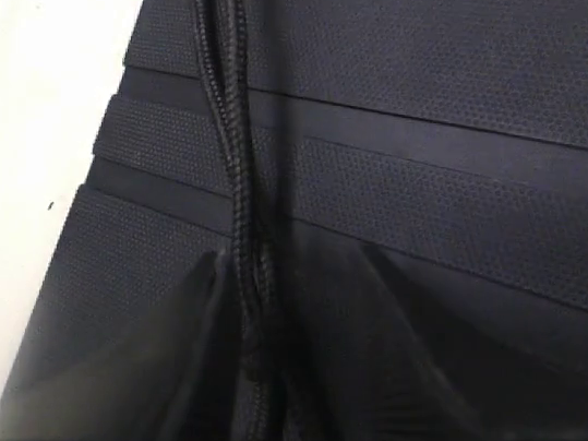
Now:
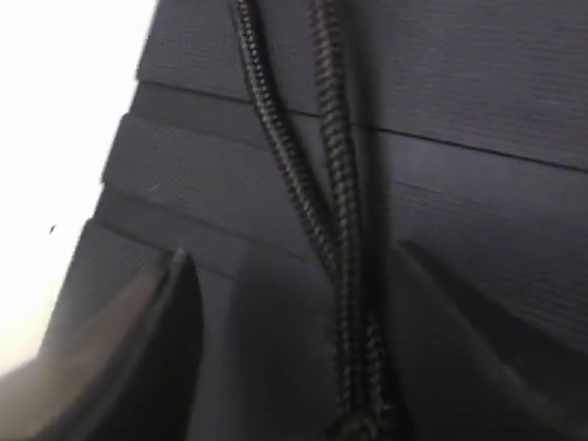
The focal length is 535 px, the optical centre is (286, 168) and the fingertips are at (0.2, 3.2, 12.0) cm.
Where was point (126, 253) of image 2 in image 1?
[112, 209]
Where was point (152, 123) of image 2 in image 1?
[136, 102]
